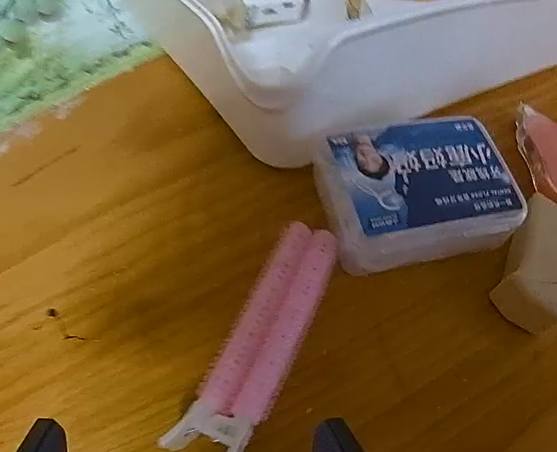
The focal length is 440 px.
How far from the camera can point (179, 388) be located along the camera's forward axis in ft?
0.558

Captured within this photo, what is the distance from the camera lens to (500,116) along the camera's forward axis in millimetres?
252

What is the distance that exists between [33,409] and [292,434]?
0.117 meters

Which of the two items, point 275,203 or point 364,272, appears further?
point 275,203

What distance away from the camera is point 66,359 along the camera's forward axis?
175 mm

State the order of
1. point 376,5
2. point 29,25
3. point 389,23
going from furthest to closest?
point 29,25, point 376,5, point 389,23

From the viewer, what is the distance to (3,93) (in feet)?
0.906

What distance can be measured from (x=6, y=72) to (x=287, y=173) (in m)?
0.246

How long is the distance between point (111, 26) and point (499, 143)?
286mm

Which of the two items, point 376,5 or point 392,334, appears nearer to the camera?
point 392,334

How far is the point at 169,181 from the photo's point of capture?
224mm

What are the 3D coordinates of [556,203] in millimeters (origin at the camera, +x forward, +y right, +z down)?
(206, 153, -20)

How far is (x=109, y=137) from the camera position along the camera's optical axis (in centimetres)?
24.3

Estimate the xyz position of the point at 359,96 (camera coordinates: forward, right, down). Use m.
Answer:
(0.191, 0.038, -0.059)

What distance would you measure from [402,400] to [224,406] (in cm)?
7.5

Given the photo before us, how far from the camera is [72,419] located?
0.161 metres

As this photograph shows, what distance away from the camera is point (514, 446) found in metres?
0.156

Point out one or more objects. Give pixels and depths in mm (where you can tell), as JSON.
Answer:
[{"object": "pink hair-roller clip", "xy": [267, 336], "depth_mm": 159}, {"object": "wooden table", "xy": [113, 265], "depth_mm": 200}, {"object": "blue-labelled clear box", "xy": [420, 193]}, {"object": "beige angular case", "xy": [542, 272], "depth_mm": 170}, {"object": "white bin", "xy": [435, 43], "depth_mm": 186}]
